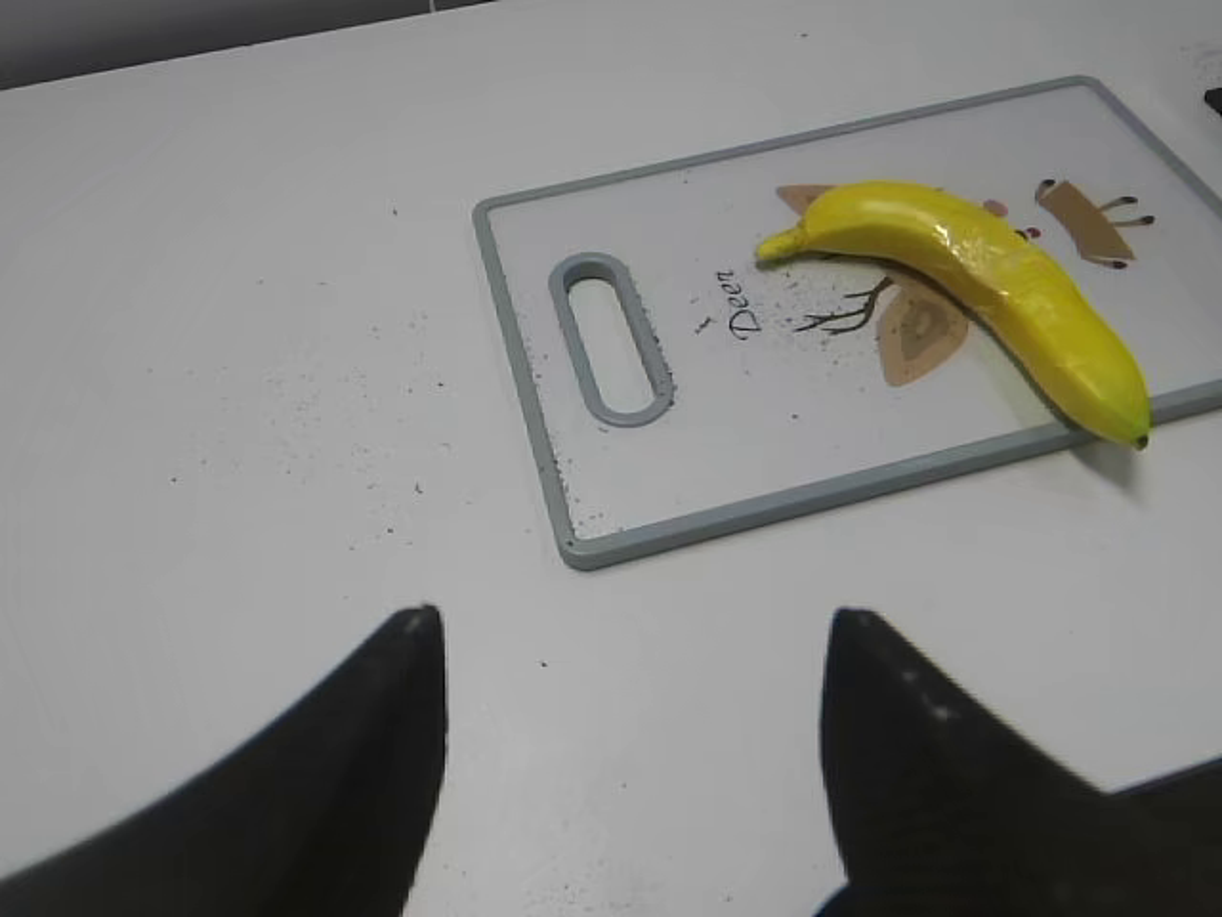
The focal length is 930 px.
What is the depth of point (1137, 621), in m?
0.348
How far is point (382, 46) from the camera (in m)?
0.589
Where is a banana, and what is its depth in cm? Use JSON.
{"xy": [919, 228], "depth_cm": 42.6}
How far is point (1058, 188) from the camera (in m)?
0.479
